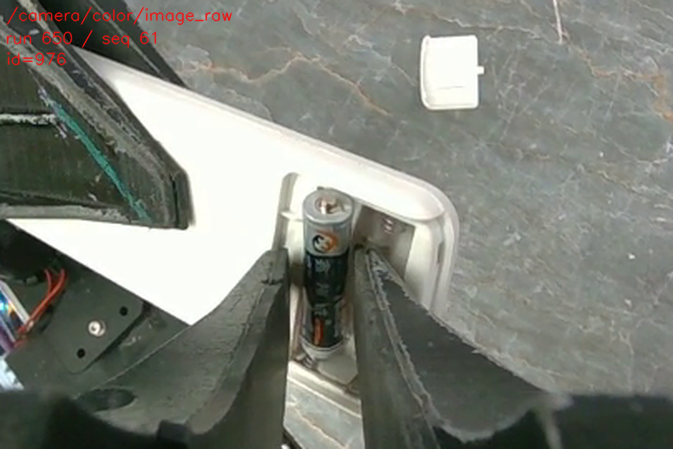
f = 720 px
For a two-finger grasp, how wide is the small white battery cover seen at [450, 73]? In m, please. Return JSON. {"value_m": 0.040}
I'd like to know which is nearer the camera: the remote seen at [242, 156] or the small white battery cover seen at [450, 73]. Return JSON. {"value": "remote"}
